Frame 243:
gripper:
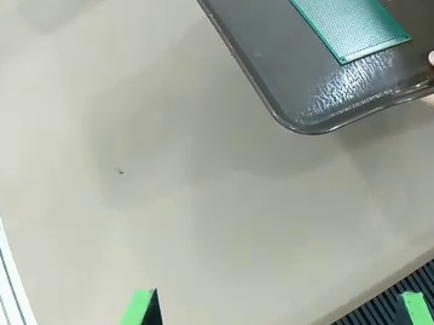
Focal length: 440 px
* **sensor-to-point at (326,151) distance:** 540 mm
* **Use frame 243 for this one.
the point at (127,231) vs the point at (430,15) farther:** the point at (127,231)
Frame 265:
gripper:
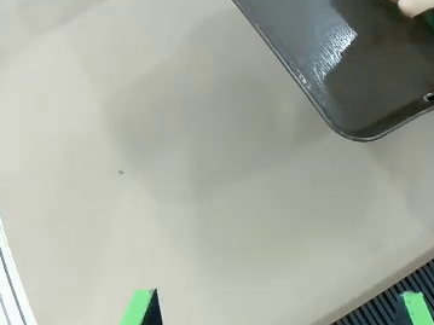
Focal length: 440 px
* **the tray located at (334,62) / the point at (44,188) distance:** 415 mm
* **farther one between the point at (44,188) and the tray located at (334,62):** the point at (44,188)
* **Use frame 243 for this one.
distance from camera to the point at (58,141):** 599 mm
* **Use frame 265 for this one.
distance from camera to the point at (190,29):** 658 mm
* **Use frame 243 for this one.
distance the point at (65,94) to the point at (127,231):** 246 mm
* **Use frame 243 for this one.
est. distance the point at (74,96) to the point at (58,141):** 77 mm
